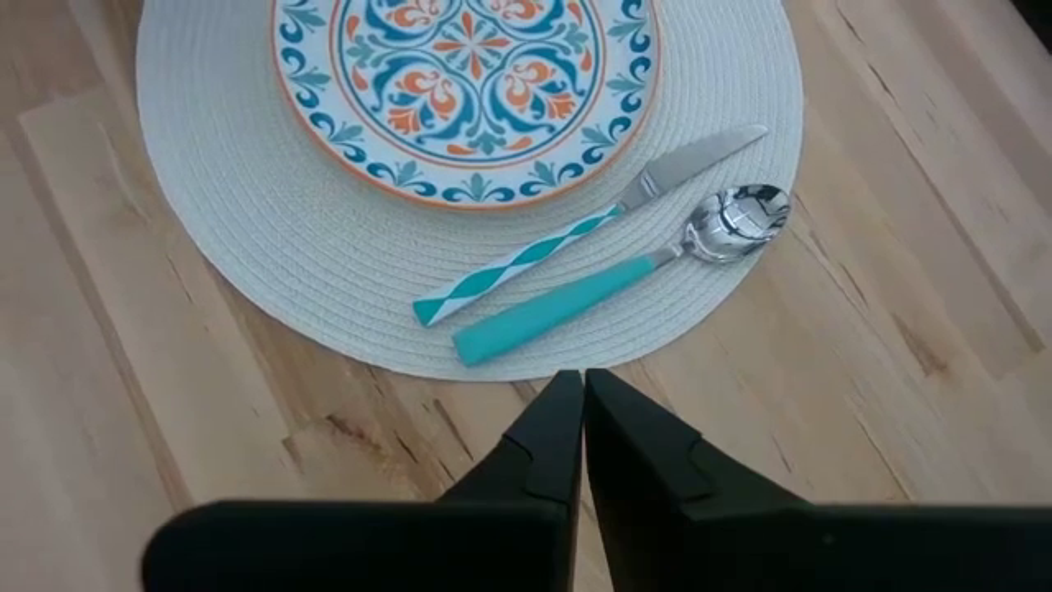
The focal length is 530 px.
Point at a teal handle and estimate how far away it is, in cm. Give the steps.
Position in the image: (502, 331)
Edges: (457, 352), (656, 266)
Apparent size = √((656 − 457)² + (352 − 266)²) = 217 px
True size ≈ 11.3 cm
Depth = focal length × true size ÷ apparent size = 530 × 11.3 ÷ 217 = 27.6 cm
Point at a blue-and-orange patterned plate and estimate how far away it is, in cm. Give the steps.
Position in the image: (472, 99)
Edges: (293, 104), (650, 104)
Apparent size = 650 − 293 = 357 px
True size ≈ 18.4 cm
Depth = focal length × true size ÷ apparent size = 530 × 18.4 ÷ 357 = 27.3 cm
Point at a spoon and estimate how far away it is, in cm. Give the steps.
Position in the image: (735, 221)
Edges: (463, 359), (787, 197)
Apparent size = √((787 − 463)² + (359 − 197)²) = 362 px
True size ≈ 19.3 cm
Depth = focal length × true size ÷ apparent size = 530 × 19.3 ÷ 362 = 28.3 cm
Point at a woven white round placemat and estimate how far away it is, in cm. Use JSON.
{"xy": [326, 247], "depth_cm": 26.4}
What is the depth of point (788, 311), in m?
0.292
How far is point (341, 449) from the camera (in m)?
0.249
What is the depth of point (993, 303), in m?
0.310
